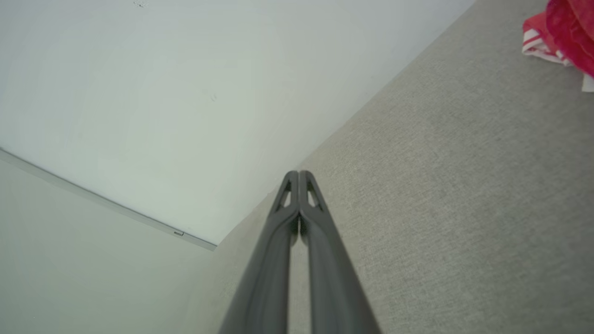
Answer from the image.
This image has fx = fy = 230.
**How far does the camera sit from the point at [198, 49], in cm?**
Roughly 54.8 centimeters from the viewpoint.

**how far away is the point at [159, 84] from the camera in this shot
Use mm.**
Maybe 605 millimeters.

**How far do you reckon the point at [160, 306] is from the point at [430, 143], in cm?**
Looks like 101.0 centimeters.

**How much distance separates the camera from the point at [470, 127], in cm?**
Close to 21.0 centimeters.

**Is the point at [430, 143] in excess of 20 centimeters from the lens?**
Yes.

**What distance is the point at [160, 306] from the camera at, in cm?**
About 80.2 centimeters.

